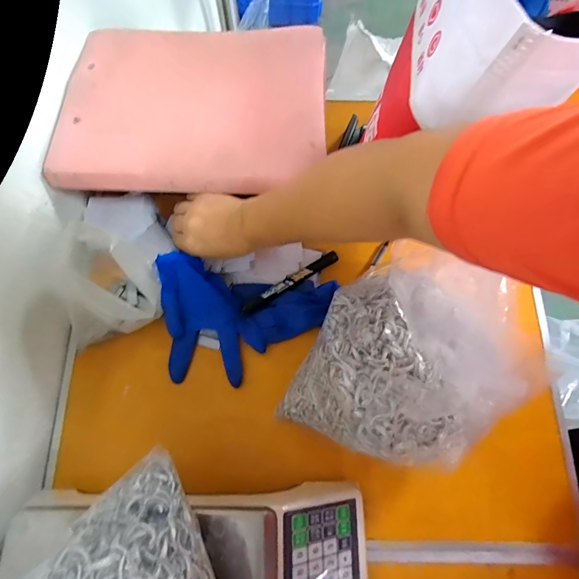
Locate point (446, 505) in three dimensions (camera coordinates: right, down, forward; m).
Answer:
(0.180, 0.248, 0.407)

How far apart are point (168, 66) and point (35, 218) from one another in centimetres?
24.9

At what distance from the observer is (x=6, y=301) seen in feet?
1.372

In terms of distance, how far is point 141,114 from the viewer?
0.434 meters

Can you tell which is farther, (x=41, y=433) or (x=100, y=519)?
(x=41, y=433)

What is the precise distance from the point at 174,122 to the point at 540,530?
0.627 m

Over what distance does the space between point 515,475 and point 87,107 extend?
66.9 cm

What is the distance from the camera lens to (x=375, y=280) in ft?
1.218

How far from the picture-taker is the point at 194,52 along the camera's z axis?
0.458 metres

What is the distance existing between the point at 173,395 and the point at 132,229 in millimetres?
228

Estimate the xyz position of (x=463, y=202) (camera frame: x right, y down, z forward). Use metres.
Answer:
(0.096, -0.048, 0.196)

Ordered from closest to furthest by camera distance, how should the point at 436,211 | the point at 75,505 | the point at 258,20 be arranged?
1. the point at 436,211
2. the point at 75,505
3. the point at 258,20

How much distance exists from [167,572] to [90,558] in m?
0.050

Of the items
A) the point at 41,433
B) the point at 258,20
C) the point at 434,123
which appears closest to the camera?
the point at 434,123

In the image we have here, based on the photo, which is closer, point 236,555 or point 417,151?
point 417,151

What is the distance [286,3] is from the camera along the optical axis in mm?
1447

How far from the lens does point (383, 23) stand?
140.0 cm

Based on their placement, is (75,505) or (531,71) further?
(75,505)

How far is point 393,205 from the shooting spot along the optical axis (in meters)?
0.246

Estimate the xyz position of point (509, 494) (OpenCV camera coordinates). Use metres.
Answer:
(0.254, 0.236, 0.409)

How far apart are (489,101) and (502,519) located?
1.410 feet

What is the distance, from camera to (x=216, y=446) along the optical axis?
0.420 m

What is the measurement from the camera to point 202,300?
0.432 m
